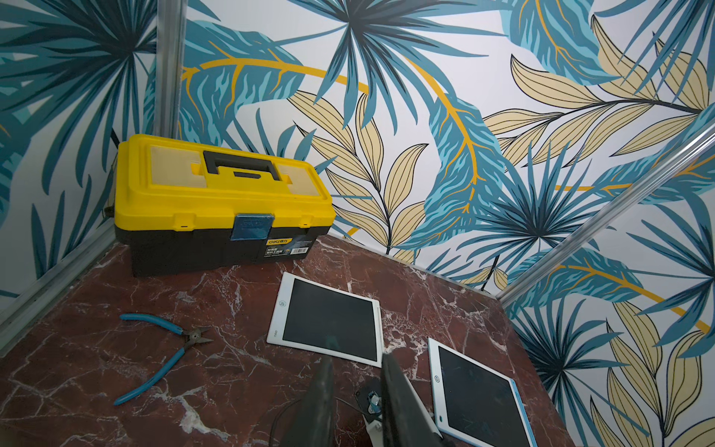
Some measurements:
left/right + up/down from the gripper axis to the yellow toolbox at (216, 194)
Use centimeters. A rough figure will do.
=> left by 22 / down by 5
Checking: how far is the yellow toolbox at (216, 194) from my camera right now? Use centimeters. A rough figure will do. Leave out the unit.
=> 39
